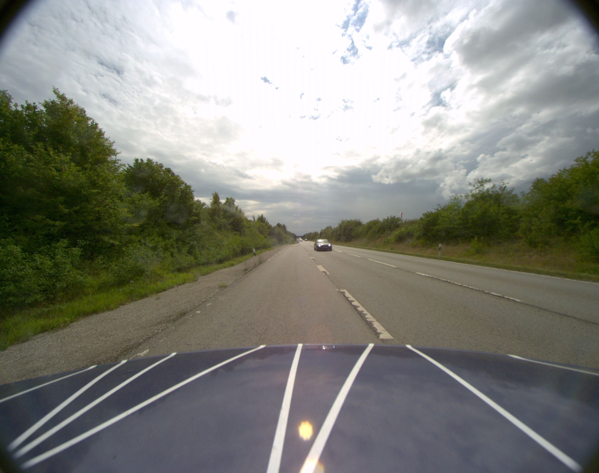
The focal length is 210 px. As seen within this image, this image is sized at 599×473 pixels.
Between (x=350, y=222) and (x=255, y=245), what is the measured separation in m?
35.1

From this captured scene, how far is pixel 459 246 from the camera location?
688 inches

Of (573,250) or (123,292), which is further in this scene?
(573,250)

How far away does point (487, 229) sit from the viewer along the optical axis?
15.5 m

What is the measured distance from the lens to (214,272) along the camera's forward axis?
42.3 ft

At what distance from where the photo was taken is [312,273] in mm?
9991

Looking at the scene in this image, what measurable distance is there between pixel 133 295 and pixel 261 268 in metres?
6.46

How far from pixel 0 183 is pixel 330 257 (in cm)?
1661

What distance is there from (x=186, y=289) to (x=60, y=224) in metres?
4.49

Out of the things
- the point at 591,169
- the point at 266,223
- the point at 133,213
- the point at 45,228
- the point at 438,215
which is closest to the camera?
the point at 45,228

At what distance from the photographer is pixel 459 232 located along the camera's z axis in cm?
1820

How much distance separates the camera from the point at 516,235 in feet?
46.9

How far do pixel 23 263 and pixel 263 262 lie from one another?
38.1 feet

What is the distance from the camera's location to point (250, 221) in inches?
1952

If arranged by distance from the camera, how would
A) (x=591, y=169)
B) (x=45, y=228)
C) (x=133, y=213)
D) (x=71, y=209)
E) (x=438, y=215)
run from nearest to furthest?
1. (x=45, y=228)
2. (x=71, y=209)
3. (x=133, y=213)
4. (x=591, y=169)
5. (x=438, y=215)

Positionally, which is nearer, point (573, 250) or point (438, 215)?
point (573, 250)

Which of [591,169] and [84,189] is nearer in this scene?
[84,189]

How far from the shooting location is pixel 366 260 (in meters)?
14.9

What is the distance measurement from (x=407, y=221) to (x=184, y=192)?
3183 centimetres

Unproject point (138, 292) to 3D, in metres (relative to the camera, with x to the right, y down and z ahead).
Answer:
(-5.69, 1.89, 7.38)

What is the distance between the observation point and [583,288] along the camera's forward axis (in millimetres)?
6068

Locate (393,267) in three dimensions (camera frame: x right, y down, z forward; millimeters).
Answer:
(4905, 1517, 11125)

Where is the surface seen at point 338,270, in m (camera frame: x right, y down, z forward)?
(1.94, 1.63, 10.75)
